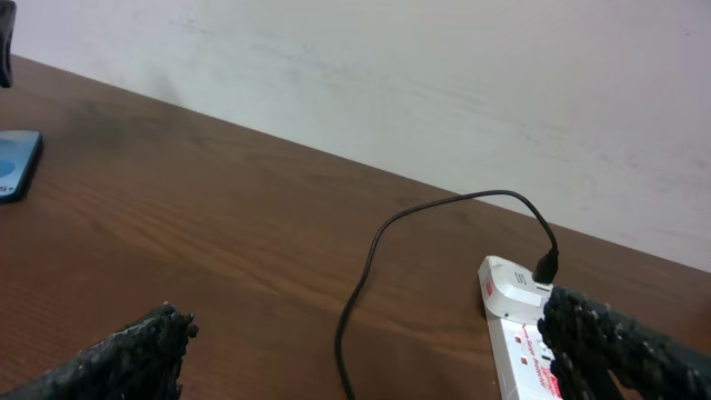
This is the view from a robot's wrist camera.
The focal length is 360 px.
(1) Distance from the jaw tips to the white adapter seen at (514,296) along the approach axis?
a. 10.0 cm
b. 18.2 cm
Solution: b
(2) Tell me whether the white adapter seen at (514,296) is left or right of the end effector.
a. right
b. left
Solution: a
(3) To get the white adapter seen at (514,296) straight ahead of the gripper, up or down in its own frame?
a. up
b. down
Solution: b
